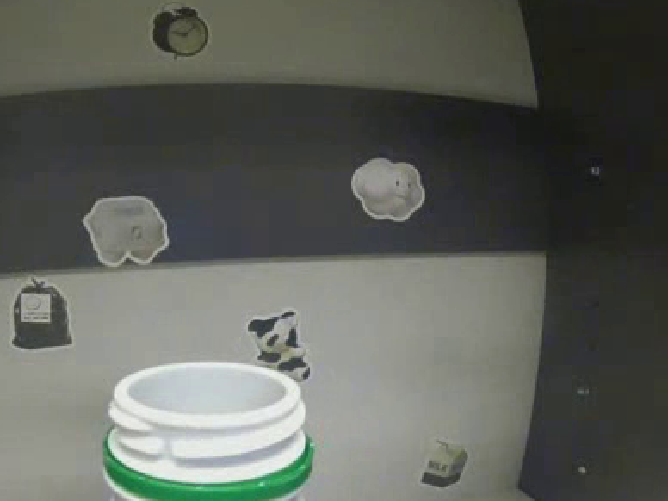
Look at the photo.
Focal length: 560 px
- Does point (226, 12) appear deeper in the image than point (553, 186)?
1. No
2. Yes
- 1.
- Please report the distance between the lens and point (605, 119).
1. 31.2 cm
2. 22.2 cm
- 1.
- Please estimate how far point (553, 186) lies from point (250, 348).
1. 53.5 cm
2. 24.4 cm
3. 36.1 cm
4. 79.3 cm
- 2.
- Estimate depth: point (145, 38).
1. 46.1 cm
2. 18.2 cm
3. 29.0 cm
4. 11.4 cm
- 3.
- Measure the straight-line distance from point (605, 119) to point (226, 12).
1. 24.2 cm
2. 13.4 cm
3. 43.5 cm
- 1.
